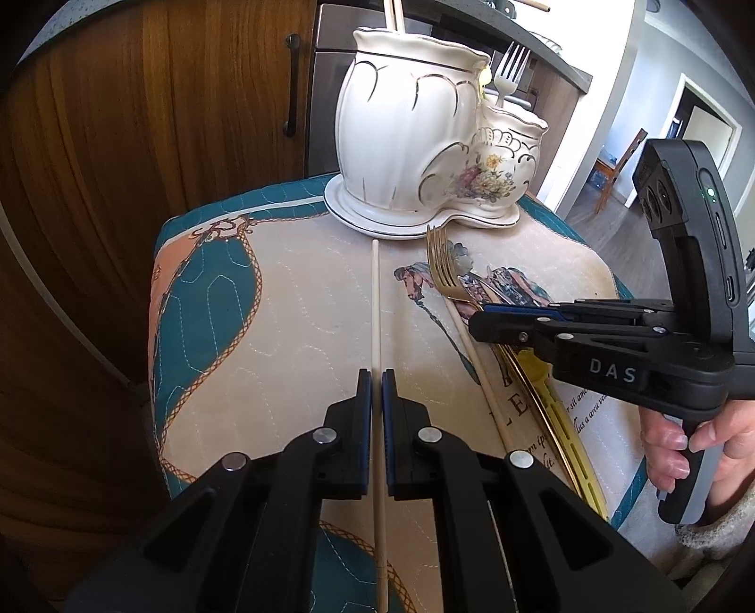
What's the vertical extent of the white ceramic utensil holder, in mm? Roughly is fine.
approximately 133 mm
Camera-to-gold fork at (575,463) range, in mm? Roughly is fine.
approximately 122 mm
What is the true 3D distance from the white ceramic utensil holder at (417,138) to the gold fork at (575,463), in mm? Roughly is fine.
approximately 208 mm
